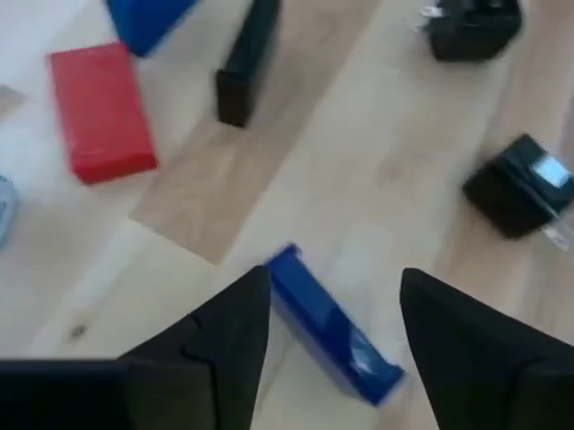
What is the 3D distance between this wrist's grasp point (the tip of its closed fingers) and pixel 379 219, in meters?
0.09

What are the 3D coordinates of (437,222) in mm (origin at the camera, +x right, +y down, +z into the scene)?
(75, 4, 191)

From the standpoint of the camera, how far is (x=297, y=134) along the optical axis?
199mm

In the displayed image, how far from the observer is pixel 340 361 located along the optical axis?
0.13 m

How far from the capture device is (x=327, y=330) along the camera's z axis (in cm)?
13.4

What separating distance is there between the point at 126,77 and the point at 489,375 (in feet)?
0.60

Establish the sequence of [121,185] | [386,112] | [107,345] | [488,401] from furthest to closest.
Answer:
[386,112] → [121,185] → [107,345] → [488,401]

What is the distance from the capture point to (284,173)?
0.19 metres

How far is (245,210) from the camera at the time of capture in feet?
0.59

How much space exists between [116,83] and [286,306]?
0.13 m

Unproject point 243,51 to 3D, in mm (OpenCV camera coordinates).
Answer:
(-19, -71, 169)

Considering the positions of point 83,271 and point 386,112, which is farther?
point 386,112

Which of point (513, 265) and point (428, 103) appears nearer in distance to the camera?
point (513, 265)

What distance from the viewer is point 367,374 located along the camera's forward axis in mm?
129

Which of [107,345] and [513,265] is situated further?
[513,265]

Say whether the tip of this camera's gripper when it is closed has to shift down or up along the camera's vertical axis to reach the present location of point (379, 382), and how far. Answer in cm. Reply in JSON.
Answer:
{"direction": "down", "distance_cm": 3.7}

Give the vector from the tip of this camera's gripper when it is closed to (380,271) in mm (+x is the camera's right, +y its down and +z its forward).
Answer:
(29, 7, 70)

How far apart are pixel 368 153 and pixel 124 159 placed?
0.382 feet

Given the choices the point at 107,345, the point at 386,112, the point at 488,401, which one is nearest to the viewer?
the point at 488,401

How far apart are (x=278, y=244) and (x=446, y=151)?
0.11m

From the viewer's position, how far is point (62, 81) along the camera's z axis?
17.5 centimetres

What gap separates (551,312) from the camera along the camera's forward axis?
182 millimetres

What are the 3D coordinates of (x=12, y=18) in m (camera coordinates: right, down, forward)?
(-0.139, -0.100, 0.202)

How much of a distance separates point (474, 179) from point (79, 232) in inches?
7.19

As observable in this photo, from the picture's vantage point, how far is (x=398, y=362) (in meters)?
0.17

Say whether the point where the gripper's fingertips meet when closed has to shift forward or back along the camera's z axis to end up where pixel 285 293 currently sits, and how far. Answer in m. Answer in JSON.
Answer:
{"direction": "forward", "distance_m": 0.030}

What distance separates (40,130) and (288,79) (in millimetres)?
123
